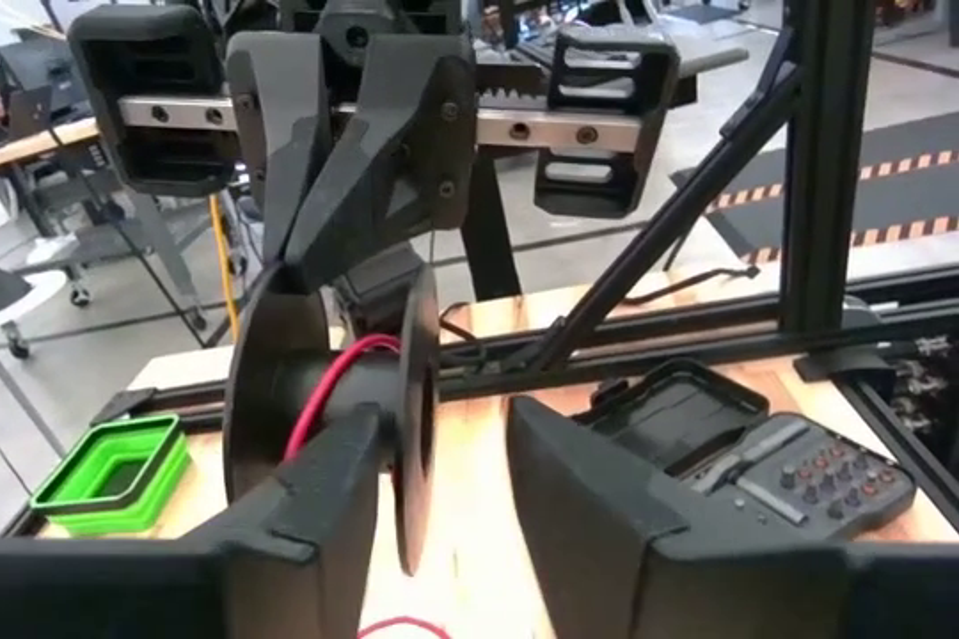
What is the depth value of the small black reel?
12.3 cm
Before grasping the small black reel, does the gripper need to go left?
Yes
